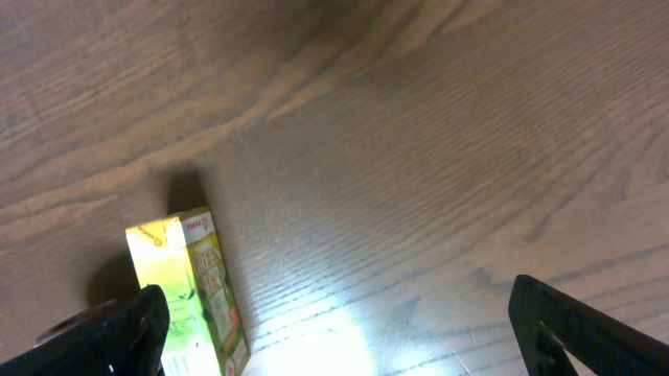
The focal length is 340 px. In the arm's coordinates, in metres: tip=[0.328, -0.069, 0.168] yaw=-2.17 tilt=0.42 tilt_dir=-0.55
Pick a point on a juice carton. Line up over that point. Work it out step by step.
Juice carton: pixel (175, 249)
Going straight down, the gripper lands at: (338, 228)
Error right in the picture ≈ -0.106 m
Error up in the picture ≈ -0.007 m
Picture right, in the arm's axes = (cos(yaw), sin(yaw)) = (cos(-2.17), sin(-2.17)) = (-0.564, -0.826)
Picture up, in the arm's axes = (-sin(yaw), cos(yaw)) = (0.826, -0.564)
Move = error right × picture right + error up × picture up = -0.106 × (-0.564, -0.826) + (-0.007) × (0.826, -0.564) = (0.054, 0.092) m
New position = tip + move = (0.328, -0.069) + (0.054, 0.092) = (0.382, 0.023) m
Distance to move = √(0.054² + 0.092²) = 0.107 m
Lined up before moving (within 0.02 m)? 0.107 ≥ 0.02, so no
